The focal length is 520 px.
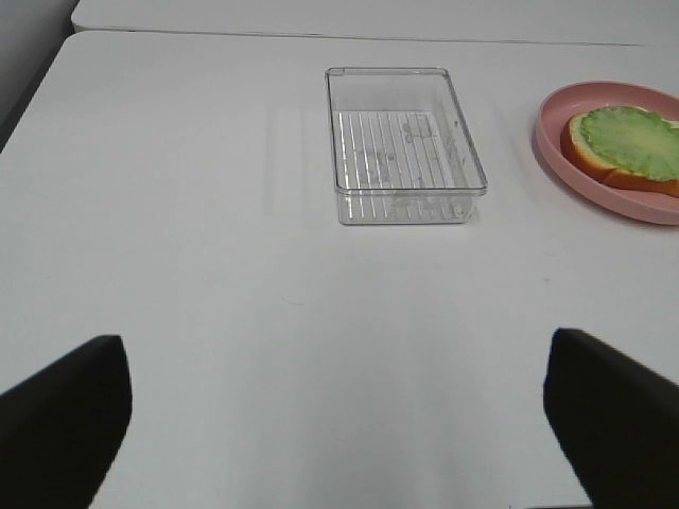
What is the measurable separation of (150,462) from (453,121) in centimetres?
40.2

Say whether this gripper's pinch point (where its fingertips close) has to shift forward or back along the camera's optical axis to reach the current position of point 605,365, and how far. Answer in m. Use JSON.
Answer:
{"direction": "back", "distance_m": 0.021}

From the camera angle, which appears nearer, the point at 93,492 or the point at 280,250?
the point at 93,492

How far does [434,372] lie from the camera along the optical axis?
1.250 ft

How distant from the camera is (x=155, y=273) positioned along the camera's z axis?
426 mm

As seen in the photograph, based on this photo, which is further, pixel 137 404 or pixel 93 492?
pixel 137 404

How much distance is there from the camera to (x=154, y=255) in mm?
438

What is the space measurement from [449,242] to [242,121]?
25.7cm

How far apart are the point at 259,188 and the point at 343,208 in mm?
87

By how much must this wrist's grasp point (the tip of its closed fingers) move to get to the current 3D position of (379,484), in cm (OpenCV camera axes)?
(2.6, 12.6, 20.8)

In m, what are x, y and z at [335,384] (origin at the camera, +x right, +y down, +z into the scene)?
(-0.001, 0.108, 0.371)

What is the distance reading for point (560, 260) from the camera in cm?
46.0

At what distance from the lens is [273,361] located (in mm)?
380

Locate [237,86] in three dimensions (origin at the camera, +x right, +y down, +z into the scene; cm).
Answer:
(-11.5, -16.6, 60.2)

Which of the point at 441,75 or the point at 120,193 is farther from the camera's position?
the point at 441,75

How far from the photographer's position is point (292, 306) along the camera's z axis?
412 millimetres

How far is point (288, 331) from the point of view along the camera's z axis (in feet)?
1.303

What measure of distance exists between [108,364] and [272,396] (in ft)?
0.879

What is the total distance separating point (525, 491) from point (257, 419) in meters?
0.177

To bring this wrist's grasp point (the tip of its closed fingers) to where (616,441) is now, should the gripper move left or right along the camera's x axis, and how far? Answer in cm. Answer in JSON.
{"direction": "right", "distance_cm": 5.1}

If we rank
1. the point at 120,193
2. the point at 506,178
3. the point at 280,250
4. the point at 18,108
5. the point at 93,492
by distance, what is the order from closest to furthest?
the point at 93,492
the point at 280,250
the point at 120,193
the point at 506,178
the point at 18,108

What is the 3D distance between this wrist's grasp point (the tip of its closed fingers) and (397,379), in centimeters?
27.0

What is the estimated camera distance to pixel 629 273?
1.488 ft

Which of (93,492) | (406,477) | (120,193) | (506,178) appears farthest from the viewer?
(506,178)

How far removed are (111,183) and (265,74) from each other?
230 millimetres

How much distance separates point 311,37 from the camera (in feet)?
2.246

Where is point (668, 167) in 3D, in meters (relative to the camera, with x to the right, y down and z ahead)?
(0.313, -0.061, 0.500)
